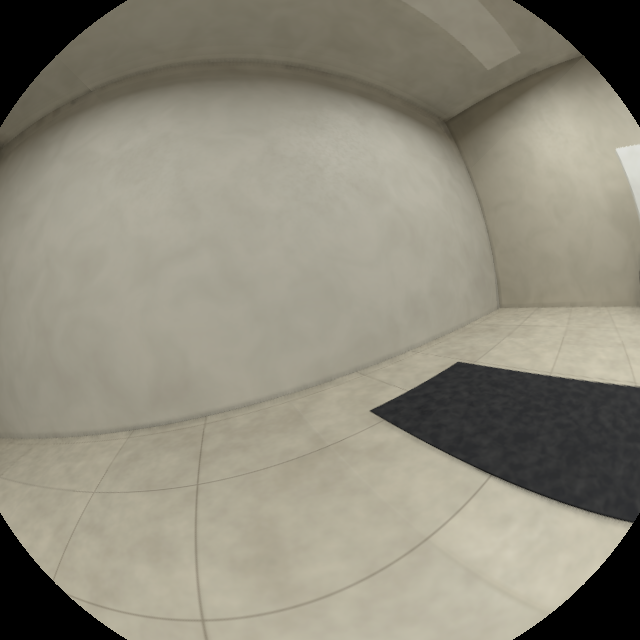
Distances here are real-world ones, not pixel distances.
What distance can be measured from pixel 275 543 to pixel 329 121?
95.89 inches

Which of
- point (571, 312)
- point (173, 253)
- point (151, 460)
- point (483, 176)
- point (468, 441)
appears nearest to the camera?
point (468, 441)

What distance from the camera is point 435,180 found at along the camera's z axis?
6.157 feet

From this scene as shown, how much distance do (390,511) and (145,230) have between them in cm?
160.9

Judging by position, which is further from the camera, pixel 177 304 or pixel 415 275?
pixel 415 275

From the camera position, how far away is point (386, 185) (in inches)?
62.47

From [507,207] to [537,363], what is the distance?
238.1cm

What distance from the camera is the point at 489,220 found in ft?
7.37

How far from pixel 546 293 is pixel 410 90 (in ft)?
9.96

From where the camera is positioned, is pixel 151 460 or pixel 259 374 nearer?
pixel 151 460

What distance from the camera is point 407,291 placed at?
5.427ft

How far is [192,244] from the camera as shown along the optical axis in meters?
1.06

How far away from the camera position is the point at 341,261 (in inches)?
55.91

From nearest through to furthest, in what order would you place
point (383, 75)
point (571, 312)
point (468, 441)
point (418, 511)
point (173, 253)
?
point (418, 511)
point (468, 441)
point (173, 253)
point (571, 312)
point (383, 75)

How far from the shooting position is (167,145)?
91.9 cm

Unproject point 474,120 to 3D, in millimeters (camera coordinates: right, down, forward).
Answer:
(2193, -2831, 1731)

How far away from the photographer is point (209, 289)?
110.8 centimetres

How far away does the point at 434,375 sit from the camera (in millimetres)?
1115

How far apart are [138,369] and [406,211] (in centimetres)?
223.3

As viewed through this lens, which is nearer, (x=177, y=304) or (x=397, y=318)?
(x=177, y=304)

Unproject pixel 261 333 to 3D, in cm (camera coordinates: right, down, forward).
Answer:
(-32.7, 7.5, 122.7)

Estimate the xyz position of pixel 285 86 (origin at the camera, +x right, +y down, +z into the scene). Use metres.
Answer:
(-0.306, -2.071, 1.206)

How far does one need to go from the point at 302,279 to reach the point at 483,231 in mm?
2642
